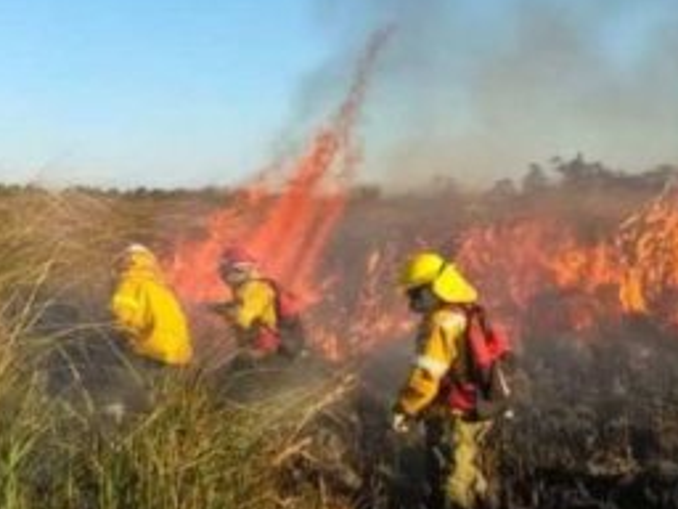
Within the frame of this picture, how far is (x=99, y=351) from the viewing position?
7.76m

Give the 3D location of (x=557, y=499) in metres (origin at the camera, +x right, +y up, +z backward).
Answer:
(1.28, -1.44, -8.03)

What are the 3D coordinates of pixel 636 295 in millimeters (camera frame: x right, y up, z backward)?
(3260, -451, -14889)

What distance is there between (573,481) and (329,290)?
7.99 meters

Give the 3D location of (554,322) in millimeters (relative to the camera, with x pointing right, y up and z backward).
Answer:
(2336, -733, -14802)

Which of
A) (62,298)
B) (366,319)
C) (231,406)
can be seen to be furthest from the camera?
(366,319)

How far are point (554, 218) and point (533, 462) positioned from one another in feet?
27.9

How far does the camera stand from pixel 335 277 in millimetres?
16733

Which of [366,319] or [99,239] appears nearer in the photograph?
[99,239]

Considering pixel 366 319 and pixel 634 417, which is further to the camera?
pixel 366 319

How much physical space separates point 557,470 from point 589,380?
4001 millimetres

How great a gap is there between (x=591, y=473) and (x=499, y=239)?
25.4ft

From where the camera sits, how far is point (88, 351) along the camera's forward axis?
303 inches

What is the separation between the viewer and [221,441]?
16.0 feet

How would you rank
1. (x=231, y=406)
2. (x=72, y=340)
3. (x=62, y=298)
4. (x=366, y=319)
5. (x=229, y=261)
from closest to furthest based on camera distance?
(x=231, y=406), (x=72, y=340), (x=62, y=298), (x=229, y=261), (x=366, y=319)

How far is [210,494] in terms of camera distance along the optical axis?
15.4ft

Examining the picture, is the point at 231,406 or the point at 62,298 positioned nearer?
the point at 231,406

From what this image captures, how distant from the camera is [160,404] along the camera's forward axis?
15.9ft

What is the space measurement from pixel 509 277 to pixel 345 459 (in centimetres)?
696

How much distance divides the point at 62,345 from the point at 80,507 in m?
1.19

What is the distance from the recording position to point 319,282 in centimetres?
1664

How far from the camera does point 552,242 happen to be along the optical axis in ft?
52.5

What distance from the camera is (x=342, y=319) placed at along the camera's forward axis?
1524 centimetres
